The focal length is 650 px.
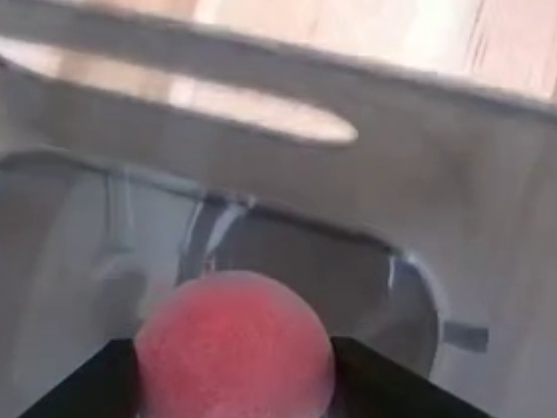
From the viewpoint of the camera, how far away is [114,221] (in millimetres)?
153

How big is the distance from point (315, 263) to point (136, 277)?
0.139ft

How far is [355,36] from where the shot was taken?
0.518 ft

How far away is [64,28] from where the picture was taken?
0.266 feet

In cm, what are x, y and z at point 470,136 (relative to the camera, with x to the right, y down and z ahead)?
(2.1, -0.8, 7.7)

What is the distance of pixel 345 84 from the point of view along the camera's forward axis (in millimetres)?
76

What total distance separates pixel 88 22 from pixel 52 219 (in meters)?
0.085

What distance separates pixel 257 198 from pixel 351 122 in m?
0.068

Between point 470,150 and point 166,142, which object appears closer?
point 470,150

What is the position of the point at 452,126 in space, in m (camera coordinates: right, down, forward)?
(0.019, -0.009, 0.077)

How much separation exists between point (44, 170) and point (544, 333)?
12.1 centimetres

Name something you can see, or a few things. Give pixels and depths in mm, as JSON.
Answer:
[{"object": "round pink-red toy fruit", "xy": [233, 373], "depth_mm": 96}]

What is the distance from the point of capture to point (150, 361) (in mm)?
98

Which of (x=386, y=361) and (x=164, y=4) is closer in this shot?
(x=386, y=361)

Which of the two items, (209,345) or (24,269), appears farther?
(24,269)

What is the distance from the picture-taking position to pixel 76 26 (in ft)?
0.263

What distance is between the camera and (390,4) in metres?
0.159

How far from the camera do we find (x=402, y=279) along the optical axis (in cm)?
14.9
